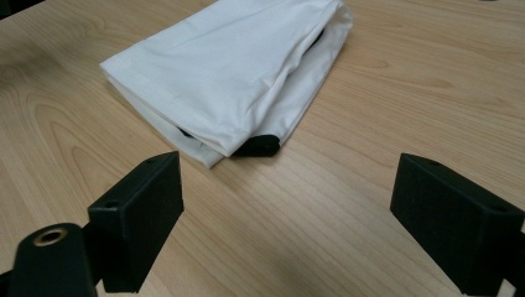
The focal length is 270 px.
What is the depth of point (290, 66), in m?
0.210
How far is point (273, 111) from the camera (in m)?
0.202
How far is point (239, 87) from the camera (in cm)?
20.3
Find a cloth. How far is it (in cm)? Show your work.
Pixel: (229, 68)
Edge pixels: (152, 124), (350, 19)
Size in pixels = √((350 - 152)² + (124 - 19)²) = 224 px
Physical size ≈ 19.7 cm
Distance = focal length × physical size / size in pixels = 270 × 19.7 / 224 = 23.7 cm
